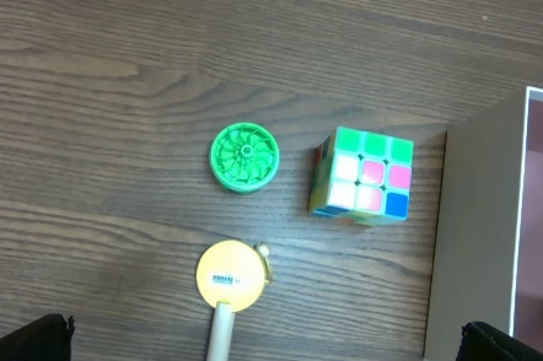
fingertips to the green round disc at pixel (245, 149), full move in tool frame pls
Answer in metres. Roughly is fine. left by 0.02, down by 0.03, forward by 0.21
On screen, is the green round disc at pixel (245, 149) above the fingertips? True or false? True.
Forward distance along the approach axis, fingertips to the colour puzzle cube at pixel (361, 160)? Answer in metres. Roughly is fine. 0.18
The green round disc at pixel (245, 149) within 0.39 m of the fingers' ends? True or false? True.
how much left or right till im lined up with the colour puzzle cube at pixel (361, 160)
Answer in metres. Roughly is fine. right by 0.06
